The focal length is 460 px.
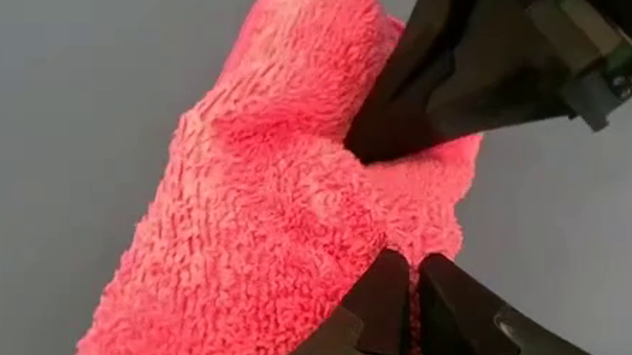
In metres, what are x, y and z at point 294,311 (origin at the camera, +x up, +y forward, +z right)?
(-0.031, 0.106, -0.005)

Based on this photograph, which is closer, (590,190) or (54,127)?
(54,127)

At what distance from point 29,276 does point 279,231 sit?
6.5 centimetres

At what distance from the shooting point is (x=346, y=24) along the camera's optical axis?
14.6cm

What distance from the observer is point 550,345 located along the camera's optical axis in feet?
0.189

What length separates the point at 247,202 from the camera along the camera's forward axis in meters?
0.117

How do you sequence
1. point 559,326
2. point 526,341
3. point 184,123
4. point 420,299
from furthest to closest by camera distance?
point 559,326 → point 184,123 → point 420,299 → point 526,341

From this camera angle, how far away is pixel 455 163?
0.147 m

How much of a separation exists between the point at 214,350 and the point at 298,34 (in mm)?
93

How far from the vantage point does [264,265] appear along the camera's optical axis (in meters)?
0.109

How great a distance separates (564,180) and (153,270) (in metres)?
0.195

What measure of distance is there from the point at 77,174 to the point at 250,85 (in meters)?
0.054

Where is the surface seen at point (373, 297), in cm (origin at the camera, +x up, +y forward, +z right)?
(-2.0, 7.6, 1.0)

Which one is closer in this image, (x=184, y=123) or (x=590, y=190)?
(x=184, y=123)

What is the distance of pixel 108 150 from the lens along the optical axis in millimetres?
139

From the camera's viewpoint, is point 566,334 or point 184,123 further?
point 566,334

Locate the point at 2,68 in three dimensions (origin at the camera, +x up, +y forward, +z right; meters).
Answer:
(0.030, 0.135, -0.085)

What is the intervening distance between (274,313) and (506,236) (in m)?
0.125

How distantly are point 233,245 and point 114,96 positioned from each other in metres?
0.066

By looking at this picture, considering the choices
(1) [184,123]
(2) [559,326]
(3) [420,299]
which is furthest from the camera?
(2) [559,326]

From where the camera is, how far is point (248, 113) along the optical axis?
5.03 inches

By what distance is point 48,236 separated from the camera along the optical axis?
5.03 inches

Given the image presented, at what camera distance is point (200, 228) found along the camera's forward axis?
11.1cm
